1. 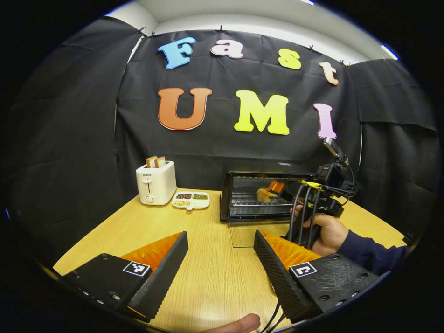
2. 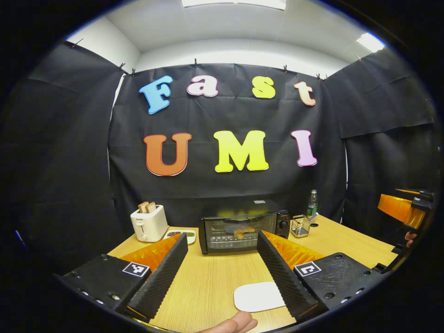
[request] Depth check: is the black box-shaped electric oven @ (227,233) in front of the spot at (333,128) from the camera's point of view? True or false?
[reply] True
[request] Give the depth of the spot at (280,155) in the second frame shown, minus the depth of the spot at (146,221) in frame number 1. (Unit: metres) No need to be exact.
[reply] 0.50
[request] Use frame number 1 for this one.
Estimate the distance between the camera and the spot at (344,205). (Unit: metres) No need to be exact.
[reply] 0.51
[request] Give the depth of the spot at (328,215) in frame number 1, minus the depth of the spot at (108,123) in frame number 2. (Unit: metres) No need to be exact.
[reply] -0.48
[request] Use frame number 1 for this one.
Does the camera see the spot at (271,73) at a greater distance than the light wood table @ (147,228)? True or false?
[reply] True
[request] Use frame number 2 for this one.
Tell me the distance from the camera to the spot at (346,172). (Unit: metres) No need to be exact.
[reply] 0.84
